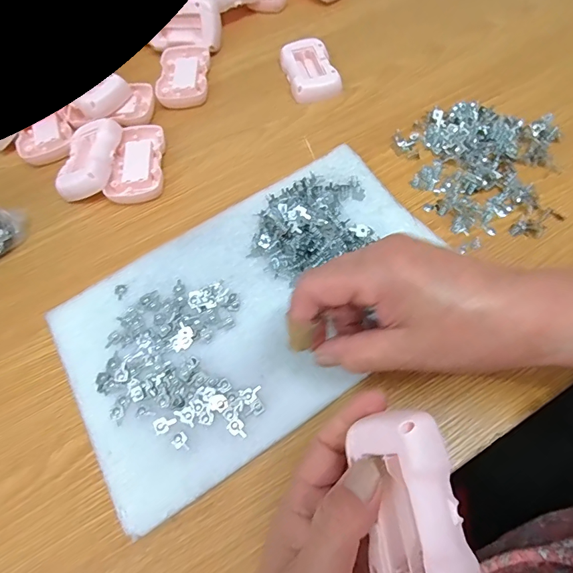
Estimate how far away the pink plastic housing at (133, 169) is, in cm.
38.0
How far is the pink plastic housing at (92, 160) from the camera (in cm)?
37.3
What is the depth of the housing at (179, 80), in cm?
43.4
